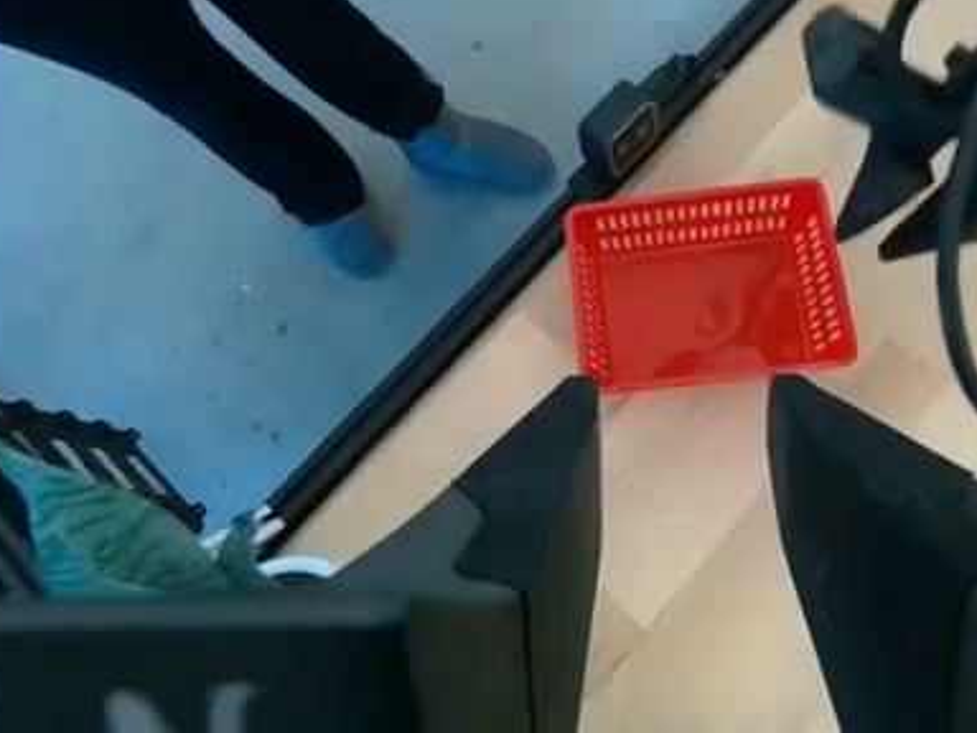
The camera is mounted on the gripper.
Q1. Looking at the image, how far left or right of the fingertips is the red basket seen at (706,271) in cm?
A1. Approximately 5 cm right.

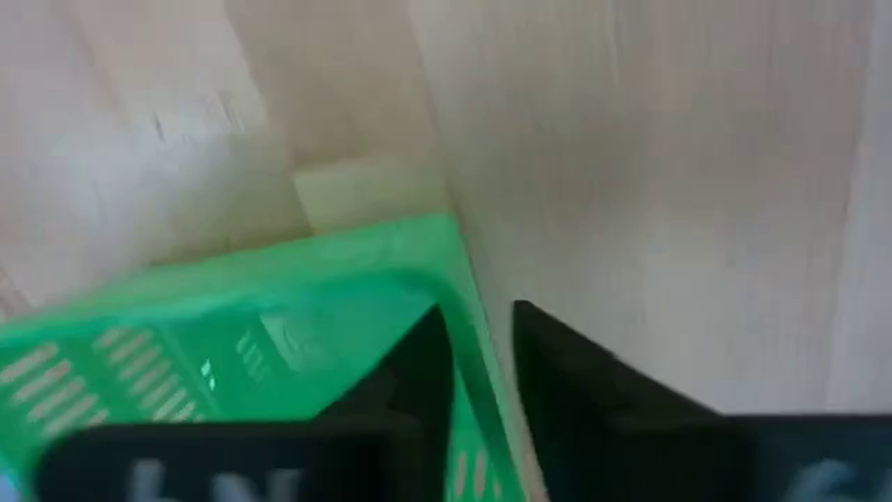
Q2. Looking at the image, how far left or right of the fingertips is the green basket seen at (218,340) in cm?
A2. Approximately 10 cm left.

